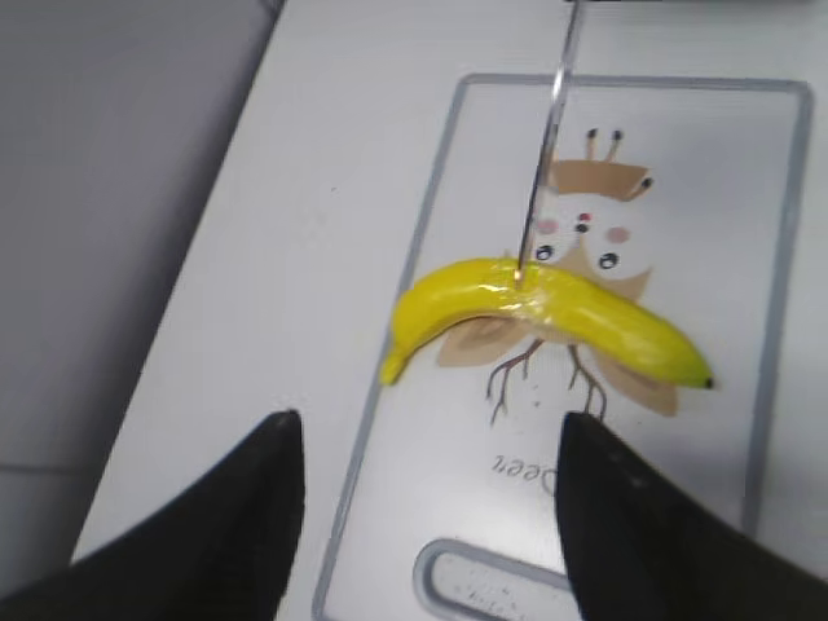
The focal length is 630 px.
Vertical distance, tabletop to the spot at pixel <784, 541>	0.0 cm
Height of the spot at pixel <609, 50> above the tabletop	0.0 cm
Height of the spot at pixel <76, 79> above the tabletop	9.2 cm
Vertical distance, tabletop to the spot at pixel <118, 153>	4.2 cm
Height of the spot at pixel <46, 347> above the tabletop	3.2 cm
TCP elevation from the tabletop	25.4 cm
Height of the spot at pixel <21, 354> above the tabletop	4.9 cm
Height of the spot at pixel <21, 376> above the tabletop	4.1 cm
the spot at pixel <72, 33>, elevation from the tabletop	10.6 cm
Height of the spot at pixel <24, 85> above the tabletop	12.1 cm
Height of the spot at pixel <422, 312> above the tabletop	3.9 cm
